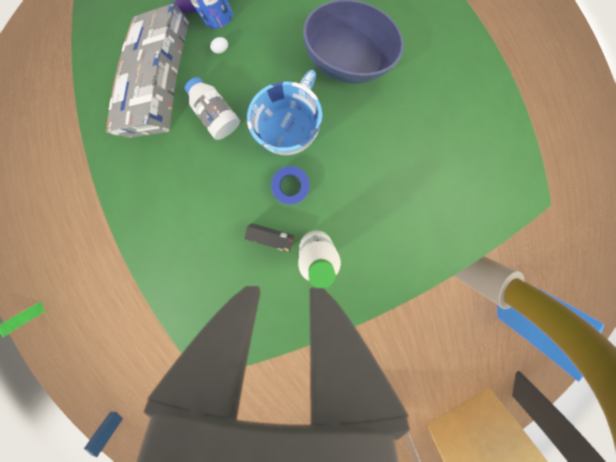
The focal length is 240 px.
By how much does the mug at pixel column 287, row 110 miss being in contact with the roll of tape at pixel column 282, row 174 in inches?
About 0.7 inches.

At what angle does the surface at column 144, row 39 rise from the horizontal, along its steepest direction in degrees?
About 0°.

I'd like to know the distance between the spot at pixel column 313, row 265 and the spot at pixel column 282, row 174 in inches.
About 6.1 inches.

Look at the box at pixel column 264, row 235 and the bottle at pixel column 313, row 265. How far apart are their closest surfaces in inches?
About 0.5 inches.

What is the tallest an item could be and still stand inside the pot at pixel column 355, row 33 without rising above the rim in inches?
About 2.4 inches.

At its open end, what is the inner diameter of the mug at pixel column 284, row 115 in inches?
About 3.4 inches.

